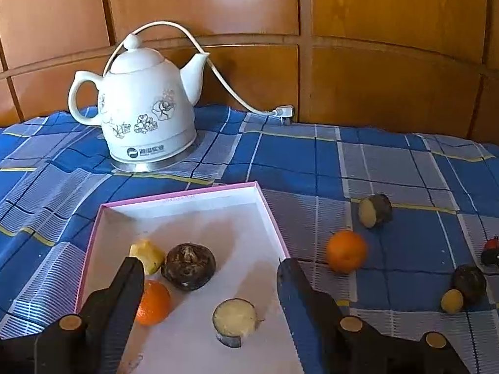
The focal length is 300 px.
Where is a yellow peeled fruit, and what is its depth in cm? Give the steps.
Pixel: (144, 250)
Edges: (134, 243), (159, 268)
Apparent size = sqrt((159 - 134)^2 + (268 - 243)^2) = 35 px
Actual size ≈ 3.3 cm
Distance = focal length * actual size / apparent size = 300 * 3.3 / 35 = 28.3 cm
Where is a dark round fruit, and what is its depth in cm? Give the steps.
Pixel: (191, 264)
Edges: (169, 251), (209, 280)
Apparent size = sqrt((209 - 169)^2 + (280 - 251)^2) = 49 px
Actual size ≈ 4.6 cm
Distance = focal length * actual size / apparent size = 300 * 4.6 / 49 = 28.2 cm
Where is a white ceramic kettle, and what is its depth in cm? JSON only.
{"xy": [147, 99], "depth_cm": 40.4}
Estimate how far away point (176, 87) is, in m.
0.425
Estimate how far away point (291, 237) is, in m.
0.318
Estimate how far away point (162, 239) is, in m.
0.329
